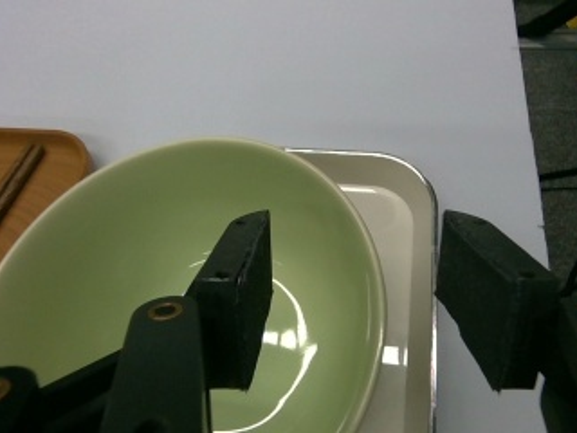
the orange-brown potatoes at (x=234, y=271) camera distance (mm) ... orange-brown potatoes not visible
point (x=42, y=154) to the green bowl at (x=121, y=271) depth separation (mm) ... 87
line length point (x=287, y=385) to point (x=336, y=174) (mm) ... 101
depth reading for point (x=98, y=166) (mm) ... 239
